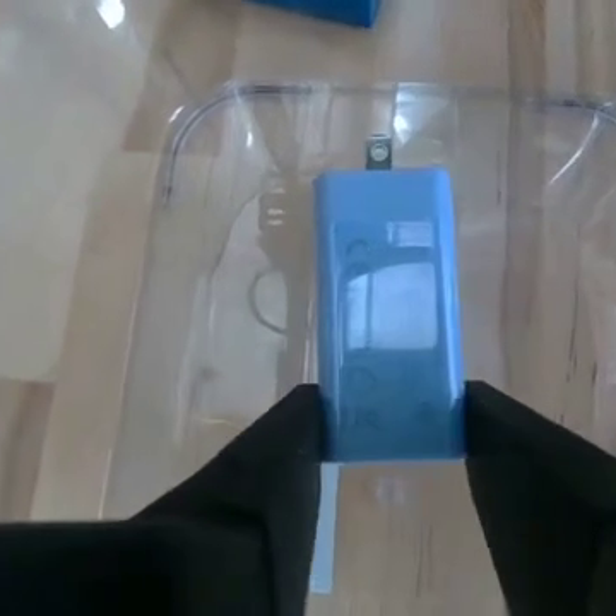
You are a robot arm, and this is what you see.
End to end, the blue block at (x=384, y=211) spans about 0.05 m.
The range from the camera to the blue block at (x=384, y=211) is 0.10 m.
